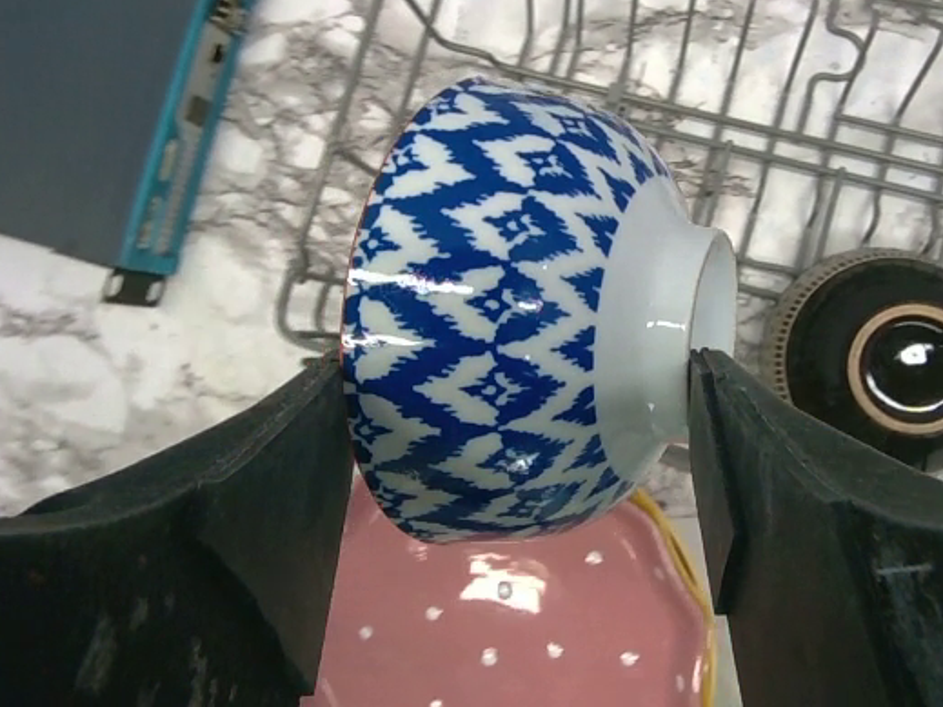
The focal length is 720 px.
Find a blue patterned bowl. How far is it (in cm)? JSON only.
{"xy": [535, 289], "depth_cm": 12.7}
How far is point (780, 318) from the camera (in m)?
0.34
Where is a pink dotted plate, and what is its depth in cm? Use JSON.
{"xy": [584, 615], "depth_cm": 32.3}
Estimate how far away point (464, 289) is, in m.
0.12
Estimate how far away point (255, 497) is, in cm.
9.5
